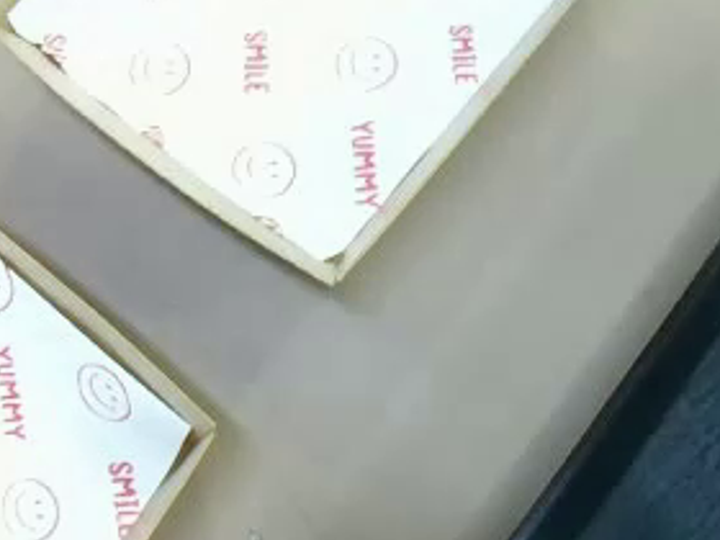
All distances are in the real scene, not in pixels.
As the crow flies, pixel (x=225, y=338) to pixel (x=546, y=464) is 0.095 metres.
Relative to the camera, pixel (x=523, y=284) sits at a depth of 0.257 metres.
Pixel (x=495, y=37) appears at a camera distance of 0.269 metres.
